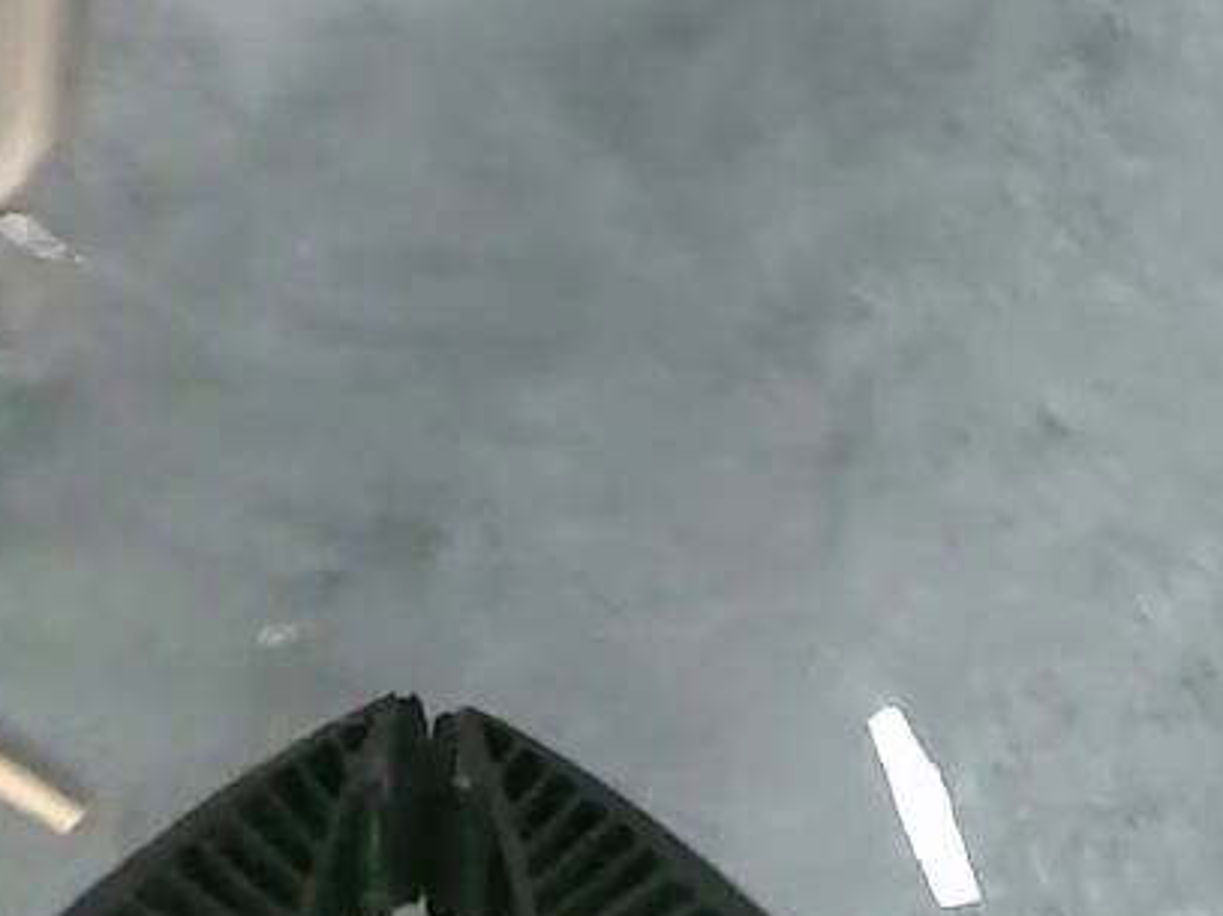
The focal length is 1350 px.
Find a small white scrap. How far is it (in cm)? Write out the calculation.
Pixel: (921, 806)
Opposite edges: (889, 707), (960, 909)
Span in pixels = √((960 - 889)² + (909 - 707)²) = 214 px
Actual span ≈ 4.4 cm
Depth = focal length · actual span / span in pixels = 1350 · 4.4 / 214 = 27.8 cm
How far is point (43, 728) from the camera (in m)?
0.258
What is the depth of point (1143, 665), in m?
0.277
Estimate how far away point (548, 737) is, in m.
0.267
